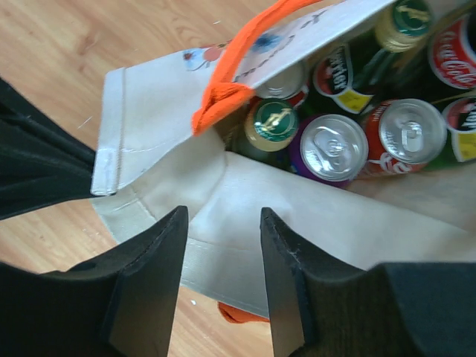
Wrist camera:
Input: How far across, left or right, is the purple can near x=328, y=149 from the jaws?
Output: 8.1 cm right.
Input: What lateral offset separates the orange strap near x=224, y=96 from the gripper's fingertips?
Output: 0.1 cm right.
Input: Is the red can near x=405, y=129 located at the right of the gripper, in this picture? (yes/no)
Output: Yes.
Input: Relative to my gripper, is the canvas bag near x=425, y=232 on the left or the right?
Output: Right.
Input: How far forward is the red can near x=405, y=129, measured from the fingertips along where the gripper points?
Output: About 9.8 cm.
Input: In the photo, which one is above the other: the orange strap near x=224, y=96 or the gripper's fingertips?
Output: The orange strap near x=224, y=96.
